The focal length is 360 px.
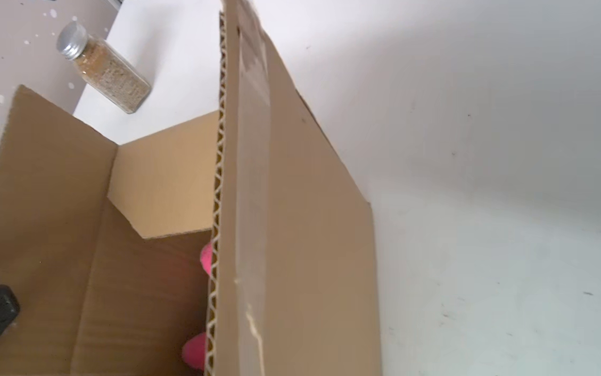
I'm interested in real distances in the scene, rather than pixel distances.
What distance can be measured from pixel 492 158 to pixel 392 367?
16.7 centimetres

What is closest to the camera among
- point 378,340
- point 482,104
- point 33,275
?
point 33,275

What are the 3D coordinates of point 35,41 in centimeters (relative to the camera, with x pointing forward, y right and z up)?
(54.7, -43.4, 22.5)

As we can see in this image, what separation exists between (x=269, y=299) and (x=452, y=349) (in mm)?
205

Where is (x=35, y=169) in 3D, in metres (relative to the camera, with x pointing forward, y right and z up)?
(0.172, -0.142, 0.010)

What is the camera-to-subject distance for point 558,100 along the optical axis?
0.31 meters

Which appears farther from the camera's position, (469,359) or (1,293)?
(469,359)

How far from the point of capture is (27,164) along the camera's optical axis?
0.555 ft

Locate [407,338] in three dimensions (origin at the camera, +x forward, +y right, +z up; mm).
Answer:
(278, 78, -107)

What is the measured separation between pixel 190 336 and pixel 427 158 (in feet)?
0.77

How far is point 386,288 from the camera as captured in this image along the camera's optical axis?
0.30 m

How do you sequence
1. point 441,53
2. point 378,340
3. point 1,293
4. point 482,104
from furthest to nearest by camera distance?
point 441,53
point 482,104
point 378,340
point 1,293

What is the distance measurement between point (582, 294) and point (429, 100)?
17.3 cm

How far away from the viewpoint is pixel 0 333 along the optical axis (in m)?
0.13

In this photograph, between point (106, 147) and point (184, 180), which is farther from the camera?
point (106, 147)

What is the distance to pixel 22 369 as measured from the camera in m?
0.15

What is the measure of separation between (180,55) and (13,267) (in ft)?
1.32

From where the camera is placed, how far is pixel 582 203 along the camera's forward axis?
0.915ft

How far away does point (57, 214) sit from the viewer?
0.588ft

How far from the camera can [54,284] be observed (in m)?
0.17

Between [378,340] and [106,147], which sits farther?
[378,340]

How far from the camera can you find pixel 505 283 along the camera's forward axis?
0.27 meters

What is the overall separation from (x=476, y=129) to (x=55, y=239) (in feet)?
1.03
